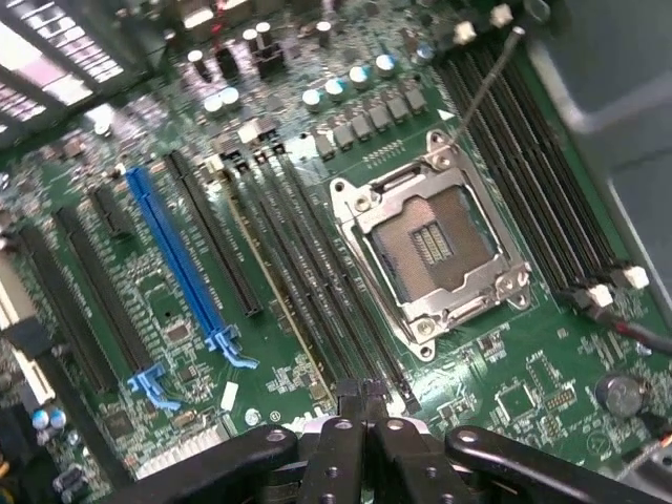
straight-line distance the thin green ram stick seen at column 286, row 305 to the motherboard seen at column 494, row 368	11.1 cm
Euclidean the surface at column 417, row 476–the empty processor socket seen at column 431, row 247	14.1 cm
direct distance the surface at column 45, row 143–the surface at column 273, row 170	11.8 cm
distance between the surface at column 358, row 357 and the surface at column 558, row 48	18.2 cm
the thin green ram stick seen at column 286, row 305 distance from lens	20.8 cm
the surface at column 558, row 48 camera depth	20.2 cm
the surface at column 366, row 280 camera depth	21.0 cm
